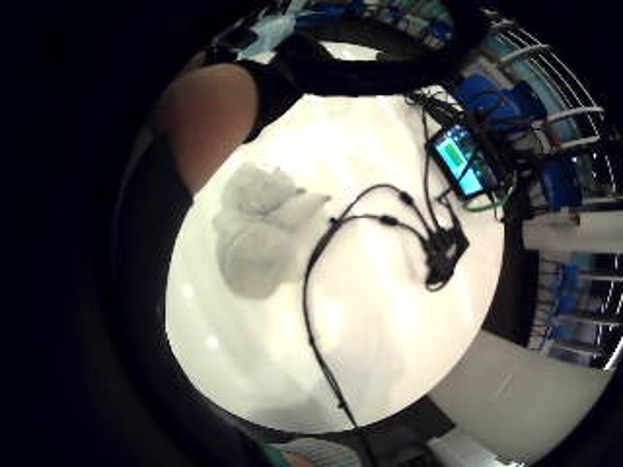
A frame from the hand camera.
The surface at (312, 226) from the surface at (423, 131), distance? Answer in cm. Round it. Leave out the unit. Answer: 28
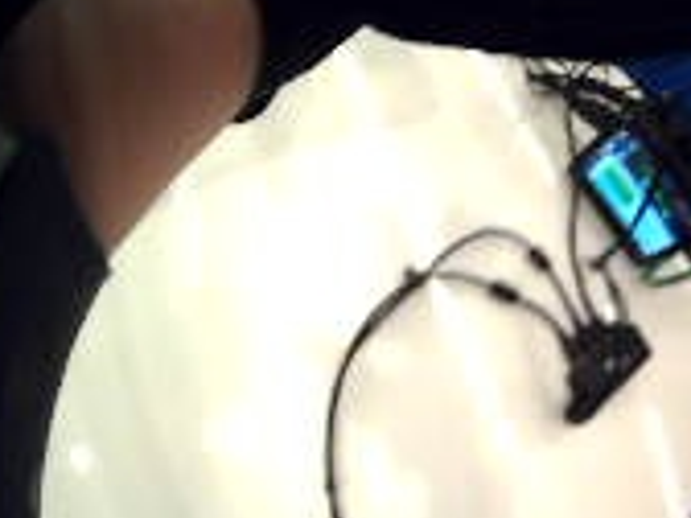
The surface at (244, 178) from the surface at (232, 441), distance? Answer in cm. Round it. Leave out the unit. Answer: 21
